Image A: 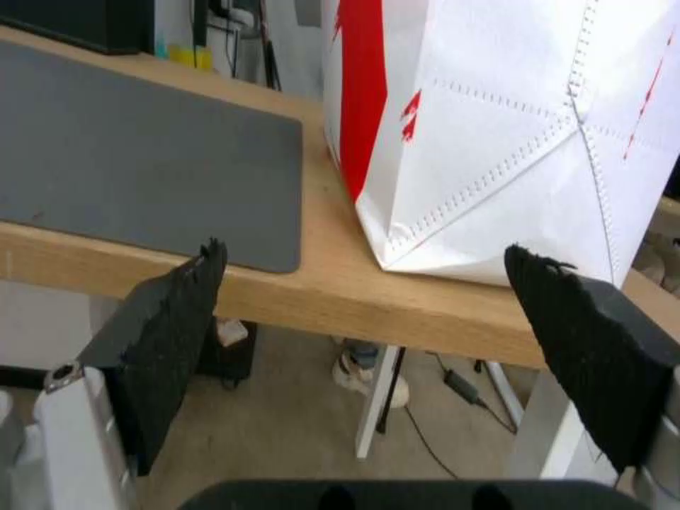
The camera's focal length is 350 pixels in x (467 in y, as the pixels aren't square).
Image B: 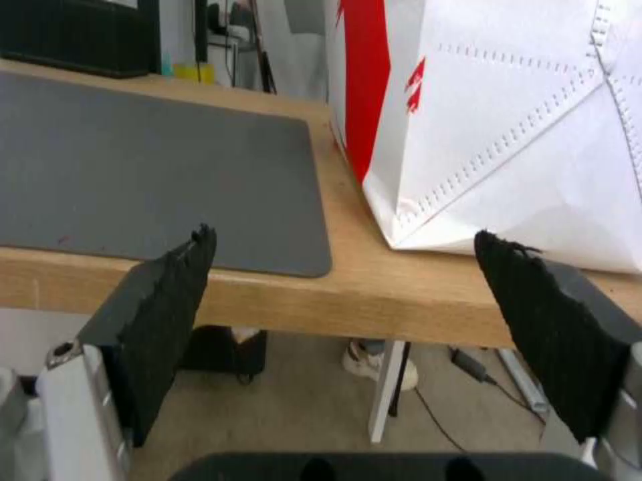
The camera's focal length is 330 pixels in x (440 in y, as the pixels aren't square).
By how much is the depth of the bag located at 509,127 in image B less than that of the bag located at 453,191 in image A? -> 3cm
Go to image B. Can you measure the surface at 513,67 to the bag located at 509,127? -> about 2cm
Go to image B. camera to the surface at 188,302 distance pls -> about 10cm
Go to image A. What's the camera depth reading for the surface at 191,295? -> about 10cm
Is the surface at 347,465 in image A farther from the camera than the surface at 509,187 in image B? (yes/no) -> yes
